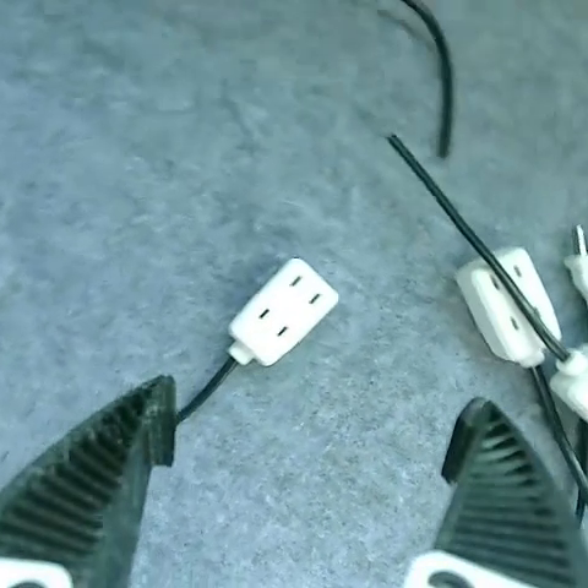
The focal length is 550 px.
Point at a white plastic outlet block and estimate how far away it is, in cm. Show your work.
Position in the image: (278, 317)
Edges: (235, 359), (318, 276)
Apparent size = √((318 − 235)² + (359 − 276)²) = 117 px
Actual size ≈ 5.7 cm
Depth = focal length × actual size / apparent size = 550 × 5.7 / 117 = 26.8 cm
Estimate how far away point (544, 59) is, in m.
0.274
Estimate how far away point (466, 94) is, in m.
0.274
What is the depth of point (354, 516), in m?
0.288
